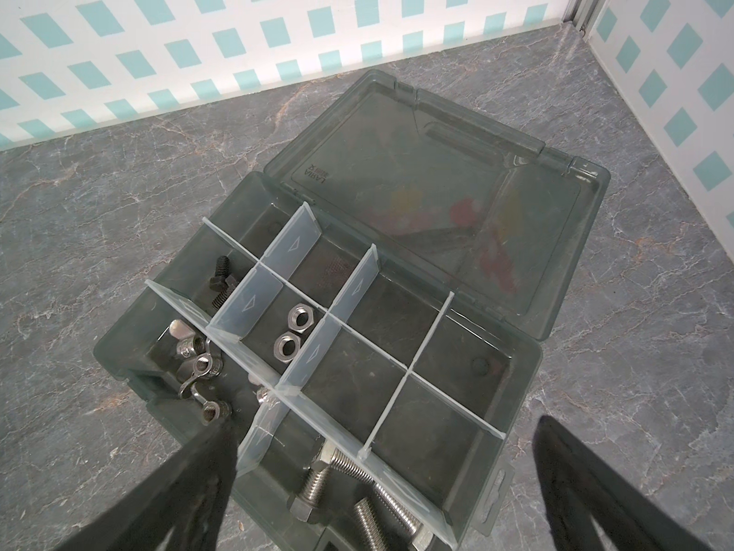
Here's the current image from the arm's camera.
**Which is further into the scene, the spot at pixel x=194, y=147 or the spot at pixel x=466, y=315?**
spot at pixel x=194, y=147

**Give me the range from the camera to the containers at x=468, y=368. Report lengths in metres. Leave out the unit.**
0.263

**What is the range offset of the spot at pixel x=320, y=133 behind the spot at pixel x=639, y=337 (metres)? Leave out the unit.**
0.095

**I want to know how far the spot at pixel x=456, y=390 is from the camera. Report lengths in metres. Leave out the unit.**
0.258

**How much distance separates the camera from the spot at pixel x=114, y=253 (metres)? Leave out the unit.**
0.352

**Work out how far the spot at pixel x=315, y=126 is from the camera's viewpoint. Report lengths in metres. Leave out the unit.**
0.349

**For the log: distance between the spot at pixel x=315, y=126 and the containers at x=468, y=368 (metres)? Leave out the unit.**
0.288

